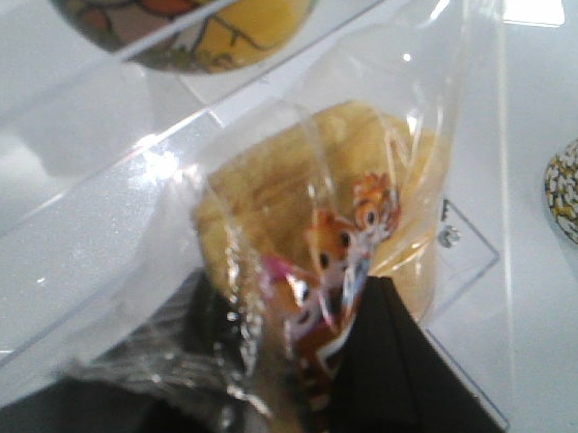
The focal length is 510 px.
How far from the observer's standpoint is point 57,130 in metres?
0.310

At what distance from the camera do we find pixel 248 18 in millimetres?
115

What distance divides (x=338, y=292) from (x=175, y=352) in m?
0.032

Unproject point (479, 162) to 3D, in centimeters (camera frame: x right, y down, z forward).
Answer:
(13.2, -3.8, 35.3)

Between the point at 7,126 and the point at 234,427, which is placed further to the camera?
the point at 7,126

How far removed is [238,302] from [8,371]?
0.732ft

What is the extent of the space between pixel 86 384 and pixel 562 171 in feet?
1.094

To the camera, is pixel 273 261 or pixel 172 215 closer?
pixel 273 261

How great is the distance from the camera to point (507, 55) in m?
0.390

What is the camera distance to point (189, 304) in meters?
0.097

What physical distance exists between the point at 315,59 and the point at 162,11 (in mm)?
273

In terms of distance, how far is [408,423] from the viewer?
0.235ft

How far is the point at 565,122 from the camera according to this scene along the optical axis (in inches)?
14.77

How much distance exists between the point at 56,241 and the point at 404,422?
261 mm

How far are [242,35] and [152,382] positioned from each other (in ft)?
0.268

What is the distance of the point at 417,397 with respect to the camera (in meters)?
0.078

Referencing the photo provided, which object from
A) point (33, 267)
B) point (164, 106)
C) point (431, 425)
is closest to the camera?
point (431, 425)

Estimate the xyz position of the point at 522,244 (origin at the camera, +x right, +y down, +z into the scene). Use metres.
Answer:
(0.154, 0.019, 0.336)

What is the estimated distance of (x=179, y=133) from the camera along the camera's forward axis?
0.322m

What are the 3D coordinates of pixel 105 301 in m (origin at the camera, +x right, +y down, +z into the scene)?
(-0.100, 0.046, 0.281)

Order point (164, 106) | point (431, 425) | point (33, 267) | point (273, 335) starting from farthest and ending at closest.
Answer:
point (164, 106) > point (33, 267) > point (273, 335) > point (431, 425)

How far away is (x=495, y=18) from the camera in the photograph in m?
0.402

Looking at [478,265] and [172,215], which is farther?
[478,265]
